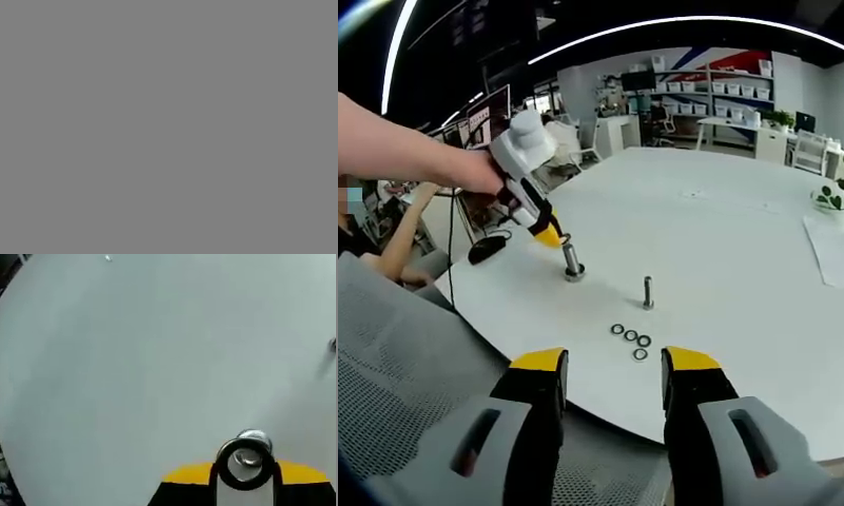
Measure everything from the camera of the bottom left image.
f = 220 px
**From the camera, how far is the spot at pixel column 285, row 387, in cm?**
19.3 cm

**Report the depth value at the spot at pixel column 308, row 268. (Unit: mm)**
222 mm

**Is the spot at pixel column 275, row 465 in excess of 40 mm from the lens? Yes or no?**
yes

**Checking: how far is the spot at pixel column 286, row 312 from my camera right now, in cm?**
21.5 cm

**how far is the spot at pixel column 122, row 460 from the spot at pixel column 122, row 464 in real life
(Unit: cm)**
0.4 cm

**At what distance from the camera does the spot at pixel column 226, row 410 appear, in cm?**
21.0 cm

